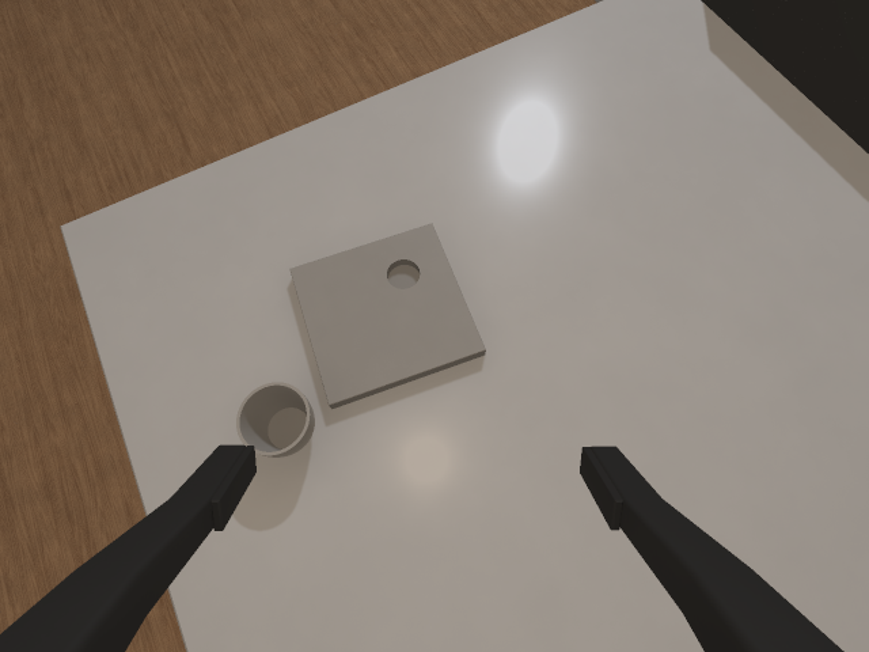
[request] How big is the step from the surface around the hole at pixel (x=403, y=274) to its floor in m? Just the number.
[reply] 0.01
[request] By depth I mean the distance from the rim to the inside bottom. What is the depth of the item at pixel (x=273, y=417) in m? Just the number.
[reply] 0.04
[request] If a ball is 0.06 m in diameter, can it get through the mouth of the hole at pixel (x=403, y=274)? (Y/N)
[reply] N
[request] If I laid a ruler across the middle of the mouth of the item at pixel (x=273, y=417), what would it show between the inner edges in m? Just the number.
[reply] 0.05
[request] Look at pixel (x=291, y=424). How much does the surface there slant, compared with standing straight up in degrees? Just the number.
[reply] 90
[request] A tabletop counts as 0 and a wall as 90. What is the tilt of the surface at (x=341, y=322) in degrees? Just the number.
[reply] 0
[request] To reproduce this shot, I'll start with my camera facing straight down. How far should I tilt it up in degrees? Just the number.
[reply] 22
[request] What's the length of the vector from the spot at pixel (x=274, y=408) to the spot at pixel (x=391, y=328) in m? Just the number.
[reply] 0.11
